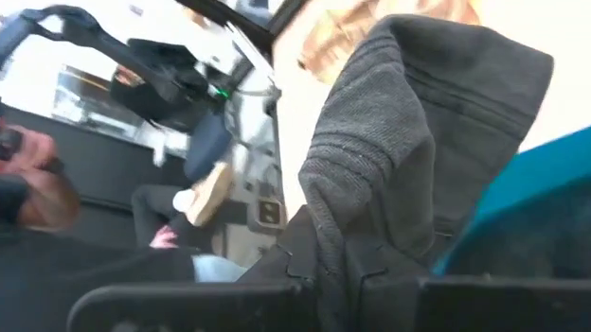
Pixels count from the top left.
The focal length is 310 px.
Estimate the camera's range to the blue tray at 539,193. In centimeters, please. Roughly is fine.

23

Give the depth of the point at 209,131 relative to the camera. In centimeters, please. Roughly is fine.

188

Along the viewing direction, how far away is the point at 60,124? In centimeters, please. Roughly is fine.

201

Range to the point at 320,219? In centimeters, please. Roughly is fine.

9

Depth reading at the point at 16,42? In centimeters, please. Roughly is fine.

58

